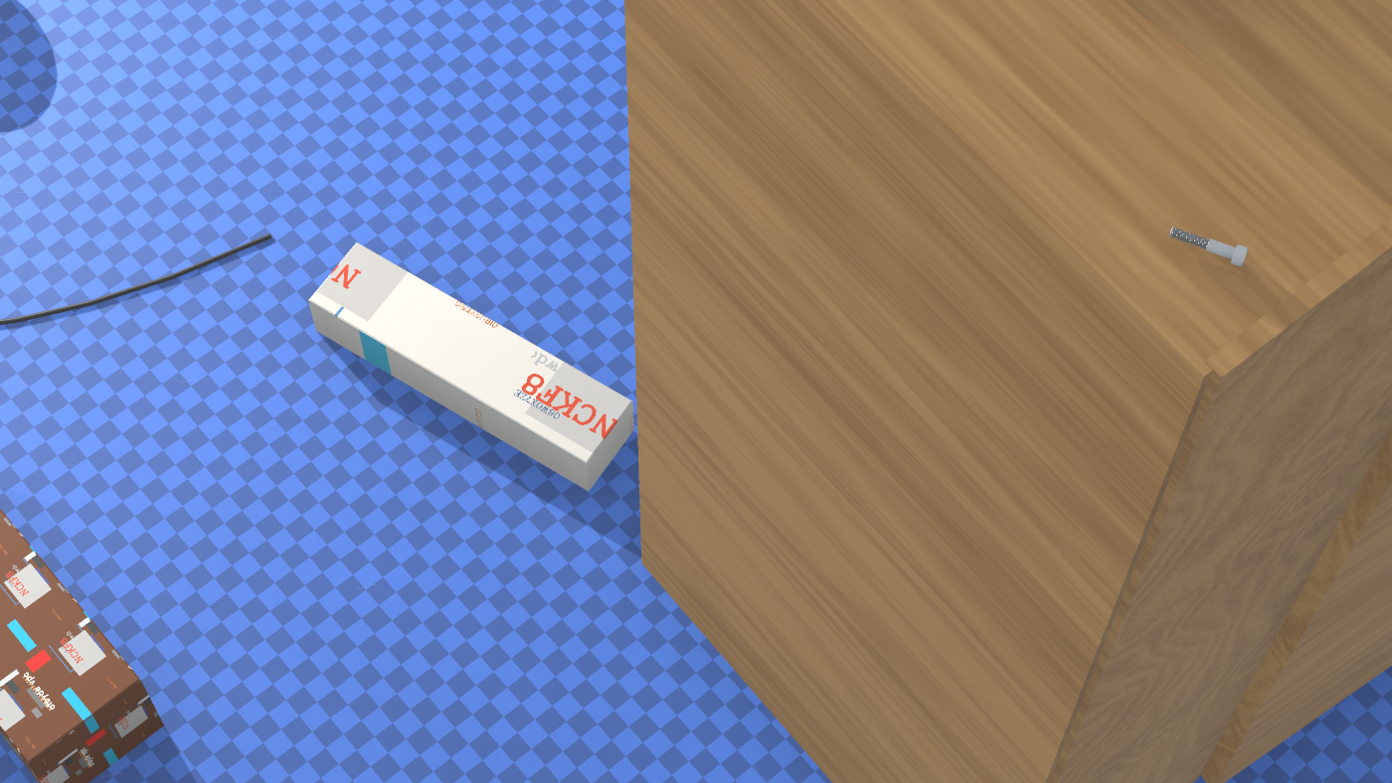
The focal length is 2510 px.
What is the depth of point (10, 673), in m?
1.306
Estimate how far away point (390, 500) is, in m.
1.431
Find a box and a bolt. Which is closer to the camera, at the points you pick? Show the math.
Box: pixel (472, 366), depth ≈ 142.9 cm
Bolt: pixel (1212, 245), depth ≈ 76.7 cm
Compare the depths: 76.7 < 142.9
Closer to the camera: bolt
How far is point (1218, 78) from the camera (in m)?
0.802
